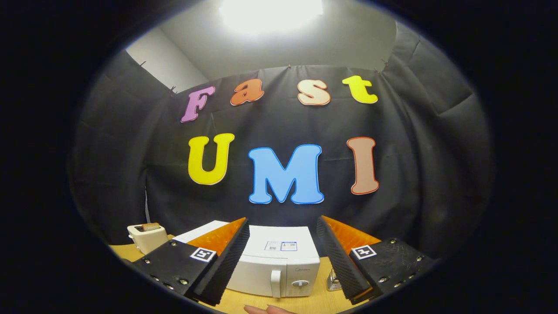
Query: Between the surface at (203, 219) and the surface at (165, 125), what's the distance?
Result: Looks like 82.9 cm.
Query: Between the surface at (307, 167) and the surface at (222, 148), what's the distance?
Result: Looks like 43.6 cm.
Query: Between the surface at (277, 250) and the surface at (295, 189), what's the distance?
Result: Looks like 32.3 cm.
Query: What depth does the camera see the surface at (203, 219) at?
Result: Around 62.2 cm.
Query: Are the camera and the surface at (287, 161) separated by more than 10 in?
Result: yes
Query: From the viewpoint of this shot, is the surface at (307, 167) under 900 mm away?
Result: yes
